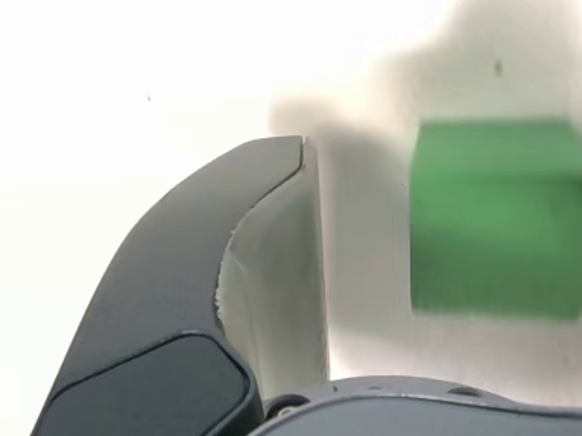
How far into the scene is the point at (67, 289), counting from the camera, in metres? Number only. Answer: 0.234
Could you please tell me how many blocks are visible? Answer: Just one block.
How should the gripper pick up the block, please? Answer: Please centre the block between the fingers before closing them gently on its sides.
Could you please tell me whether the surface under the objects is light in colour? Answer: Yes, it is.
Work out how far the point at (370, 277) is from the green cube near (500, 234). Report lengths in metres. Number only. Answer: 0.074
